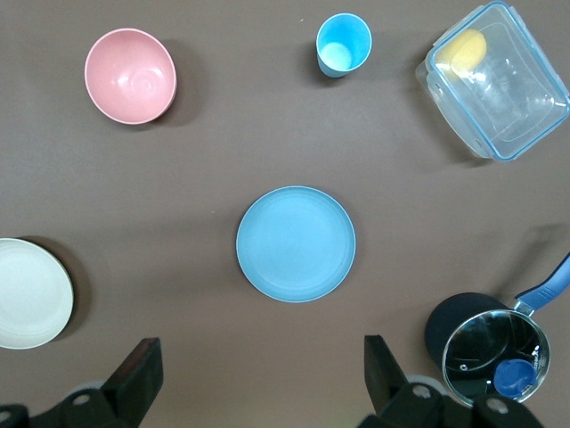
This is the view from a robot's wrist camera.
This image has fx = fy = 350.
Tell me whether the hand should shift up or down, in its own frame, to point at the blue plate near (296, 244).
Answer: In the gripper frame, pointing straight at the blue plate near (296, 244) requires the gripper to move down.
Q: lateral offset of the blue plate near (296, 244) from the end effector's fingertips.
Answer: 3.0 centimeters right to line up with the blue plate near (296, 244).
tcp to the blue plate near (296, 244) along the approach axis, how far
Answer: 42.8 centimeters.
